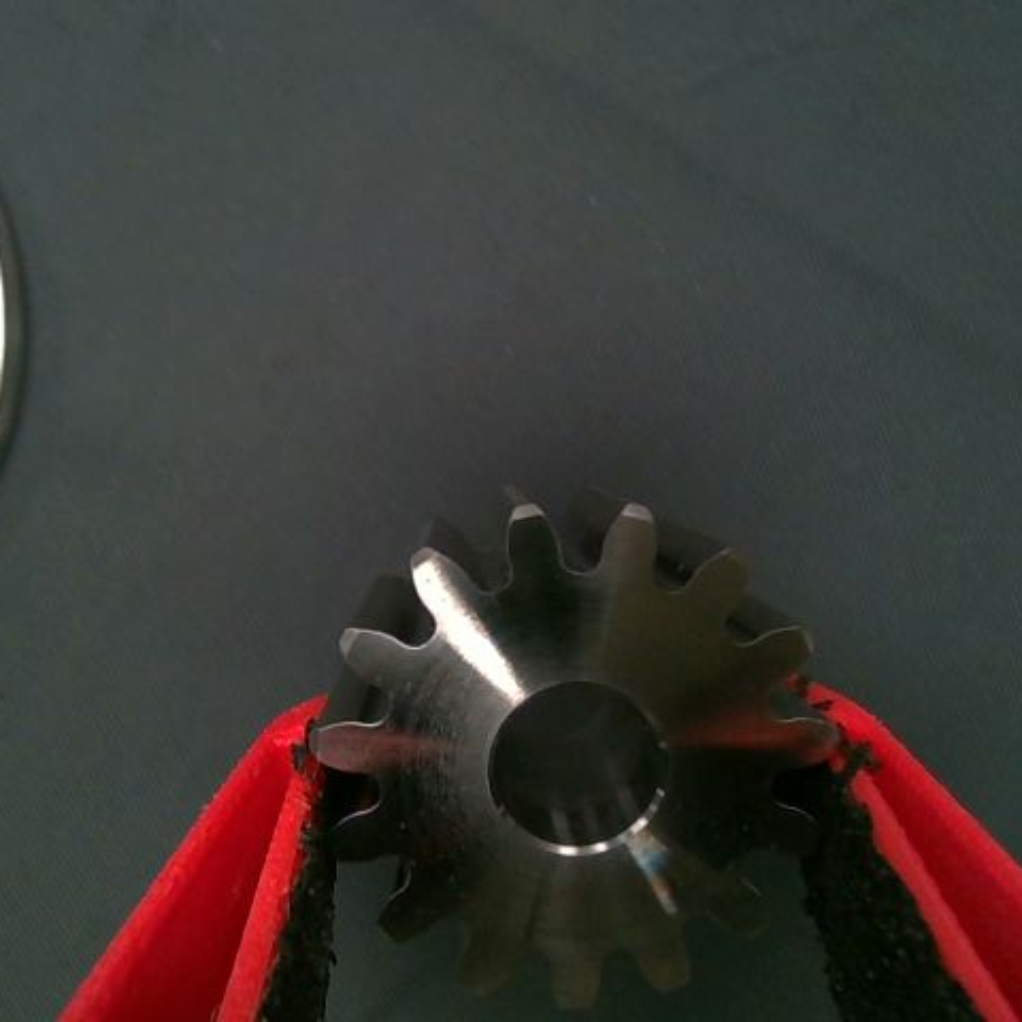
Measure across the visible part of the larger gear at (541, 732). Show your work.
Physical size: about 4.1 cm
Edges: (371, 628), (741, 855)
Size in the image = sqrt((741 - 371)^2 + (855 - 628)^2) = 434 px
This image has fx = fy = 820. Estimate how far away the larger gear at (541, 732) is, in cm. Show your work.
Distance from the camera = focal length * physical size / size in the image = 820 * 4.1 / 434 = 7.7 cm
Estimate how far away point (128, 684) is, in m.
0.15
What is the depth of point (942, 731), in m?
0.17
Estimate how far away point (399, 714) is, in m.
0.07
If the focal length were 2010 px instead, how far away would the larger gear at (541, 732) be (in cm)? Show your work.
Distance from the camera = focal length * physical size / size in the image = 2010 * 4.1 / 434 = 19.0 cm
